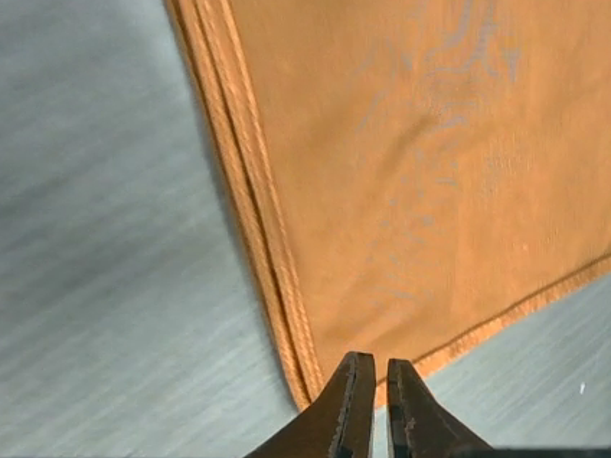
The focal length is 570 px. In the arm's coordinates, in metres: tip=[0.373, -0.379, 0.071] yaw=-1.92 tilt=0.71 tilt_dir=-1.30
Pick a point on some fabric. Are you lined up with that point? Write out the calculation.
Fabric: pixel (461, 130)
Going straight down, the gripper lands at: (291, 288)
Offset right in the image ≈ 0.070 m
Offset up in the image ≈ 0.044 m
Image right, in the arm's axes = (cos(yaw), sin(yaw)) = (cos(-1.92), sin(-1.92)) = (-0.342, -0.940)
Image up, in the arm's axes = (-sin(yaw), cos(yaw)) = (0.940, -0.342)
Move = offset right × image right + offset up × image up = 0.070 × (-0.342, -0.940) + 0.044 × (0.940, -0.342) = (0.017, -0.081) m
Goal = tip + move = (0.373, -0.379) + (0.017, -0.081) = (0.390, -0.460) m
Distance to move = √(0.017² + (-0.081)²) = 0.083 m
Lined up (within 0.02 m)? 0.083 ≥ 0.02, so no
